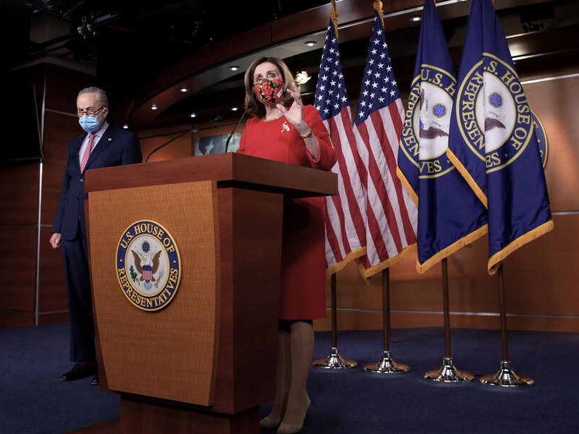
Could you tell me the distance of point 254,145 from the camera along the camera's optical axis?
193 centimetres

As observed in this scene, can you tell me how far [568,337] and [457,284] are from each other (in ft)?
3.59

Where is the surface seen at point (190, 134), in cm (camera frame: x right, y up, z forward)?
(-137, 114, 703)

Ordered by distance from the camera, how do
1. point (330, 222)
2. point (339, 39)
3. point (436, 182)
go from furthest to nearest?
point (339, 39), point (330, 222), point (436, 182)

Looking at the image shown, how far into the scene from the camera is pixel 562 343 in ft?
13.4

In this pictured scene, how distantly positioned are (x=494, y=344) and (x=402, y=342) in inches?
28.5

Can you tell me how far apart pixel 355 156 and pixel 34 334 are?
3.66m

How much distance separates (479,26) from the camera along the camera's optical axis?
299cm

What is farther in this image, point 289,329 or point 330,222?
point 330,222

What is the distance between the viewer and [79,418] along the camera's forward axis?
2.14 m

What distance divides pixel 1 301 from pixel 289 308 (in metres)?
5.83

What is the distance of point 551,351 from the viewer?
372 cm

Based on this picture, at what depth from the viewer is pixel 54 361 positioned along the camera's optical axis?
3.57m

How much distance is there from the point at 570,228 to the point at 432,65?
264 cm

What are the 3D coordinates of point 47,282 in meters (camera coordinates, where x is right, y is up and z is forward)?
(-2.93, -0.80, 6.16)

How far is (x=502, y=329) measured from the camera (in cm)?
284

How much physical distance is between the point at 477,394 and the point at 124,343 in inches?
72.6

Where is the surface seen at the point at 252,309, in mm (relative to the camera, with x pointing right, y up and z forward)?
(-101, -252, 1386)

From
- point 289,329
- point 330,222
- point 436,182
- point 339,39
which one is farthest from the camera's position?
point 339,39

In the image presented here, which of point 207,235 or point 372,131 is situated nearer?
point 207,235

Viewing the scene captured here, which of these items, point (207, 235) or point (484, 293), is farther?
point (484, 293)

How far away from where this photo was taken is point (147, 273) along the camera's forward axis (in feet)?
4.62

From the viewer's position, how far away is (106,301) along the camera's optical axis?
59.2 inches
